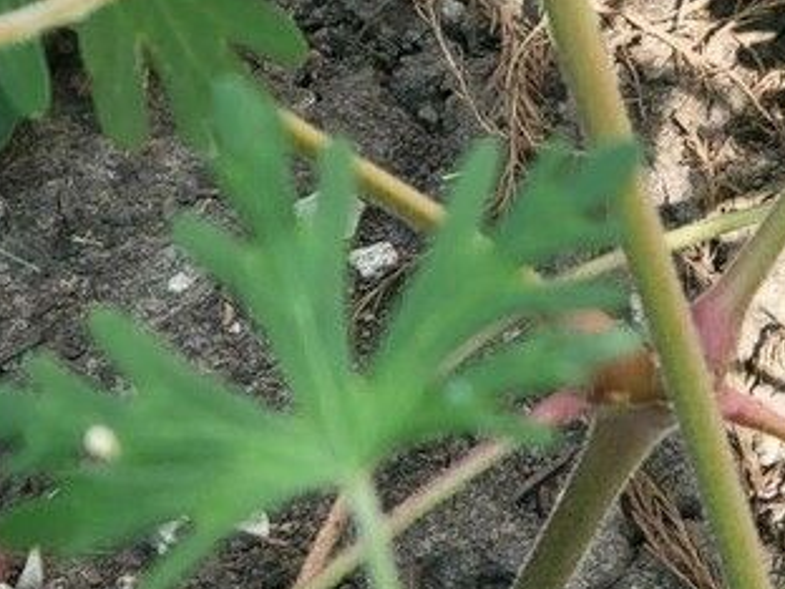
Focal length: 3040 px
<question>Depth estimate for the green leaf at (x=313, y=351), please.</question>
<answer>25.6 cm</answer>
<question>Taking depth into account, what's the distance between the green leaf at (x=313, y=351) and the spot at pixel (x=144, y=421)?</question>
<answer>1.5 cm</answer>
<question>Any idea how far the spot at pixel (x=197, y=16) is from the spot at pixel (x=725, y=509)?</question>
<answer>7.6 cm</answer>
